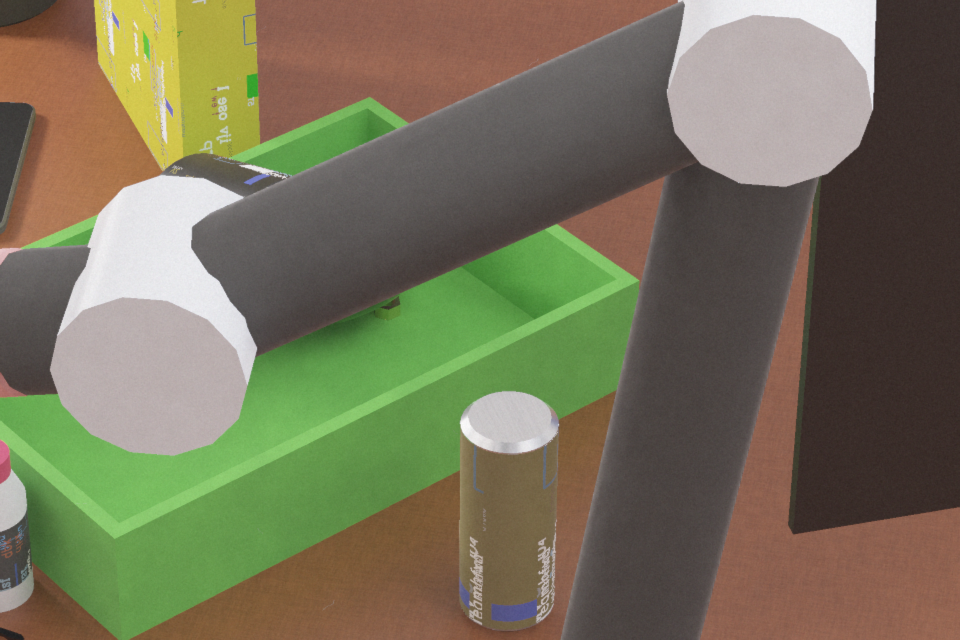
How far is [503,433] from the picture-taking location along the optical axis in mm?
1875

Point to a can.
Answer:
(508,510)

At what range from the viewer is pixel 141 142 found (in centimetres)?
234.2

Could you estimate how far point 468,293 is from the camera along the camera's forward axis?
7.222ft

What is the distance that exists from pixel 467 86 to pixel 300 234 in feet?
3.138

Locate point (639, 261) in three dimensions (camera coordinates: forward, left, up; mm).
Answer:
(2236, -102, 37)

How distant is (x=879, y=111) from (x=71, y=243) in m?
0.640

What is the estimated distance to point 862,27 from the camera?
1.428 metres

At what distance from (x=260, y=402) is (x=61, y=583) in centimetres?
19.8

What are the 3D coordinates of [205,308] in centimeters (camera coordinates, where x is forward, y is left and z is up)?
(144.3, 11.3, 0.5)

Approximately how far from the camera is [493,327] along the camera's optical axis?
217.2cm

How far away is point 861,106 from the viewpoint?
1417 mm

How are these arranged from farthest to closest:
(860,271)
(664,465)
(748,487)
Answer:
(748,487) → (860,271) → (664,465)

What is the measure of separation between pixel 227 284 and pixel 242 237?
21 mm

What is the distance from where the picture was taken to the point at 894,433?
70.22 inches

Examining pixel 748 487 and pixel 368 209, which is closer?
pixel 368 209

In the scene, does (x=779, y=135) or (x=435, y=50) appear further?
(x=435, y=50)

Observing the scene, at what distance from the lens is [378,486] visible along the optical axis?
2021mm
